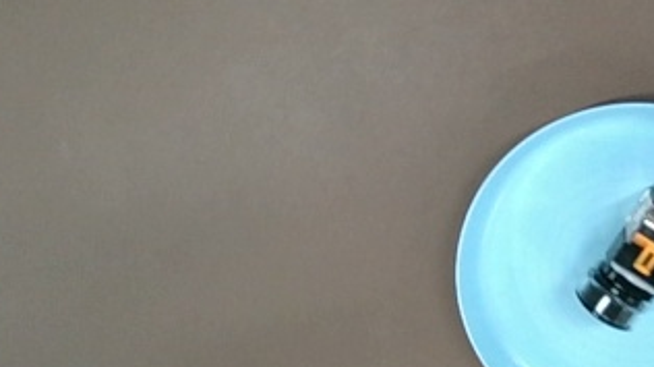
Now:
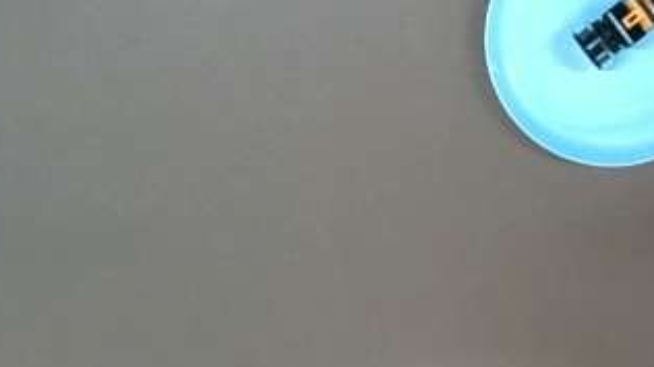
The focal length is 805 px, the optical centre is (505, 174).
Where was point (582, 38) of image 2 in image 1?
[586, 298]
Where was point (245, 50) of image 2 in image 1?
out of view
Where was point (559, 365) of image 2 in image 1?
out of view
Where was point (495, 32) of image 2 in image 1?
[477, 311]
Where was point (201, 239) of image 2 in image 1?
out of view
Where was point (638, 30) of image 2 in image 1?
out of view
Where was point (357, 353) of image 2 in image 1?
out of view
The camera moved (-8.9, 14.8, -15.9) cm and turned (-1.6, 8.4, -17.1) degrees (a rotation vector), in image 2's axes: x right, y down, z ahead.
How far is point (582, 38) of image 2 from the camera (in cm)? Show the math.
Same point in image 1: (586, 298)
Lens distortion: small
With the camera's turn undone = (586, 298) rotated by (1.6, -8.4, 17.1) degrees = (433, 276)
Shift in y = 276 - 38 = 238 px
Pixels from centre = 276 - 174 = 102 px
Depth = (focal length * move down - pixels from centre * move ahead) / shift = (805 * 14.8 - 102 * (-15.9)) / 238 = (11914 - (-1621.8)) / 238 = 13535.8 / 238 = 56.9 cm
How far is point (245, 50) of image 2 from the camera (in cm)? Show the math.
Same point in image 1: out of view, so can't triangulate
Depth by eye: about 60.8 cm
